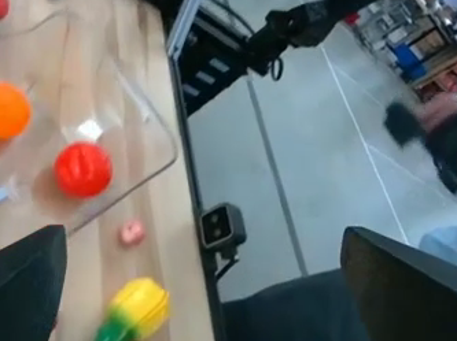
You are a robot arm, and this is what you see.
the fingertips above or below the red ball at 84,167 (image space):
below
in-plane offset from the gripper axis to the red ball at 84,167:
left 0.09 meters; down 0.09 meters
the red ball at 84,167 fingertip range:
0.31 meters
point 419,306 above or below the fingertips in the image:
below
